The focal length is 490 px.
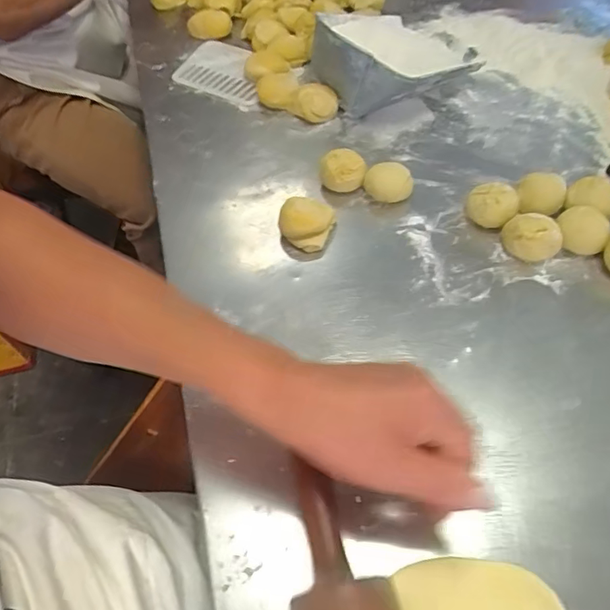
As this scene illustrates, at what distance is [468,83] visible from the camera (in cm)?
61.3

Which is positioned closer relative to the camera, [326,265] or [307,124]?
[326,265]

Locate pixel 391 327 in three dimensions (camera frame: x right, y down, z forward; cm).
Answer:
(7.4, 1.9, 41.9)

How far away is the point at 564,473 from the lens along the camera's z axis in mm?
339

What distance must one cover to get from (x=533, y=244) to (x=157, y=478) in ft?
1.467

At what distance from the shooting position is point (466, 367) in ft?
1.286

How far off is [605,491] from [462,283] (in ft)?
0.625

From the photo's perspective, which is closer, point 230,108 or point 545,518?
point 545,518

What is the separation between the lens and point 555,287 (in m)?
0.430

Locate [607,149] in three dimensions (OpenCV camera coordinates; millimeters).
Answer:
(326, -168, 528)

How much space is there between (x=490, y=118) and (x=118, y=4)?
0.813m

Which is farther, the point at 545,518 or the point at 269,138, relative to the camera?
the point at 269,138

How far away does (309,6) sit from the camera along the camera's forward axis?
78.3 centimetres

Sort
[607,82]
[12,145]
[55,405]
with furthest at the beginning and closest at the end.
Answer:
1. [55,405]
2. [12,145]
3. [607,82]

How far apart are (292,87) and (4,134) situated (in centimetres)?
51.1

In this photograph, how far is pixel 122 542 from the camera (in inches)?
14.42

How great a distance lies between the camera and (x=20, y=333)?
0.326 m

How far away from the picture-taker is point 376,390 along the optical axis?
10.37 inches

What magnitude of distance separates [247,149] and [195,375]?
367 mm

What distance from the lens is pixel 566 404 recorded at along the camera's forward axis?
14.51 inches

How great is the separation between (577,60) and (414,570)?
1.910 ft

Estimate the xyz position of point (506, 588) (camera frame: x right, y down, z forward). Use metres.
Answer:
(0.121, 0.170, 0.295)

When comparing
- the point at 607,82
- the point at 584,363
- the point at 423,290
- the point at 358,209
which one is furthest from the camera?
the point at 607,82
